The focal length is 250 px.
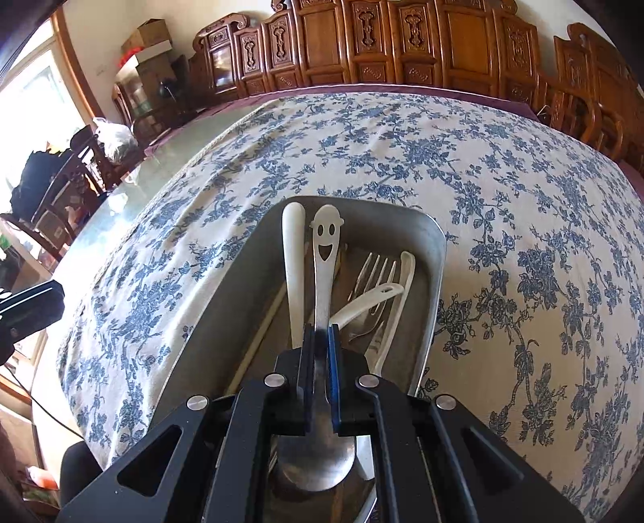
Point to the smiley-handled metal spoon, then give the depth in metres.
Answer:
(325, 257), 0.143 metres

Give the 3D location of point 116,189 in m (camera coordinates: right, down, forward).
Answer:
(-0.617, -0.249, 0.530)

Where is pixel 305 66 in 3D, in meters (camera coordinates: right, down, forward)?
(-0.081, -1.082, 0.971)

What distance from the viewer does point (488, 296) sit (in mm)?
157

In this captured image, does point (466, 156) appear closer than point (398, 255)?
No

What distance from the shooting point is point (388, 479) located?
41mm

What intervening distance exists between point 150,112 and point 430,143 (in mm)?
1763

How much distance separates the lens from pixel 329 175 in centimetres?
27.9

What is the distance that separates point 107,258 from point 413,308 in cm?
45.6

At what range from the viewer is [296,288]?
142mm

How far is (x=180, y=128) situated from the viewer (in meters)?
1.143

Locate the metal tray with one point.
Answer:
[432,281]

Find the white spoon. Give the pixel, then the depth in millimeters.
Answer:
(294, 261), 143 millimeters

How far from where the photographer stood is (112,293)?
25.0 cm

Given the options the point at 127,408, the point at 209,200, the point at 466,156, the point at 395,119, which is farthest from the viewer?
the point at 395,119

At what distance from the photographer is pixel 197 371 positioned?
0.130 meters

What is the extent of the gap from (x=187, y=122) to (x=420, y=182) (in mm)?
1629

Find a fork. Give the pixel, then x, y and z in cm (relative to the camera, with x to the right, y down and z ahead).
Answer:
[372, 277], at (3.9, 0.5, 18.5)

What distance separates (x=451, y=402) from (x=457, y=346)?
0.307 ft

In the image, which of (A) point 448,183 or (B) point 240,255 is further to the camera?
(A) point 448,183

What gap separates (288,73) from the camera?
1028 mm
